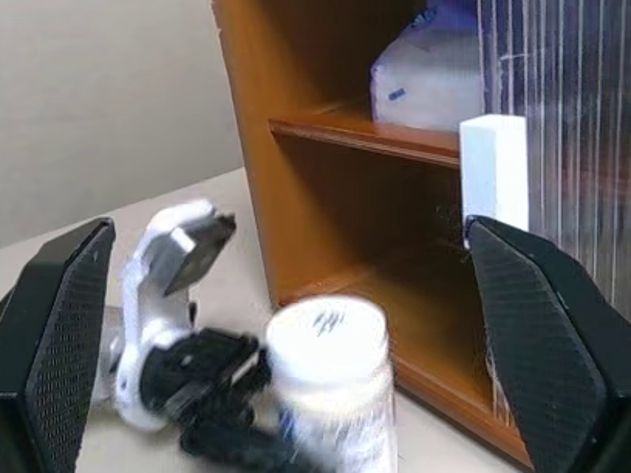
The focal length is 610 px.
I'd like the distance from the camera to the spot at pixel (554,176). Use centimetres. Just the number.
25.4

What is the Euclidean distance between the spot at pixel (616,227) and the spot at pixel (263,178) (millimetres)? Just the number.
232

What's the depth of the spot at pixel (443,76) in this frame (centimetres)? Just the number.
32.2

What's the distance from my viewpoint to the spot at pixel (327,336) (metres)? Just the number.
0.284

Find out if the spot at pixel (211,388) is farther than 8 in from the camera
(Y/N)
Y

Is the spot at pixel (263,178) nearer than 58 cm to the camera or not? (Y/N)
Y

